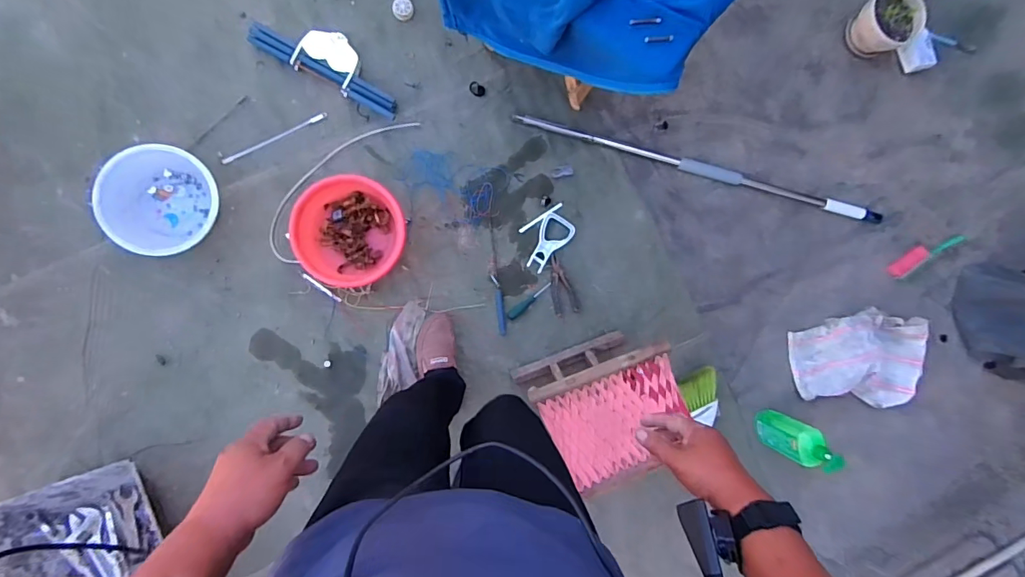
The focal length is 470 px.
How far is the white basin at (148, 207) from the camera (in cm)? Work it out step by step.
Opposite edges: (90, 200), (220, 200)
True size across the line of sight ~ 31.0 cm
Size in pixels = 220 - 90 = 130 px
Distance from the camera = focal length * true size / size in pixels = 470 * 31.0 / 130 = 112.1 cm
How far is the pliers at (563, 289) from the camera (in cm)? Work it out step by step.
Opposite edges: (550, 257), (564, 312)
True size across the line of sight ~ 15.1 cm
Size in pixels = sqrt((564 - 550)**2 + (312 - 257)**2) = 57 px
Distance from the camera = focal length * true size / size in pixels = 470 * 15.1 / 57 = 124.5 cm
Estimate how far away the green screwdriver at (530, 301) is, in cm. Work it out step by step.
Opposite edges: (506, 315), (551, 285)
True size across the line of sight ~ 14.4 cm
Size in pixels = sqrt((551 - 506)**2 + (315 - 285)**2) = 54 px
Distance from the camera = focal length * true size / size in pixels = 470 * 14.4 / 54 = 125.3 cm
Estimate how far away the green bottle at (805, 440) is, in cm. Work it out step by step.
Opposite edges: (754, 419), (844, 464)
True size across the line of sight ~ 26.2 cm
Size in pixels = sqrt((844 - 754)**2 + (464 - 419)**2) = 101 px
Distance from the camera = focal length * true size / size in pixels = 470 * 26.2 / 101 = 121.9 cm
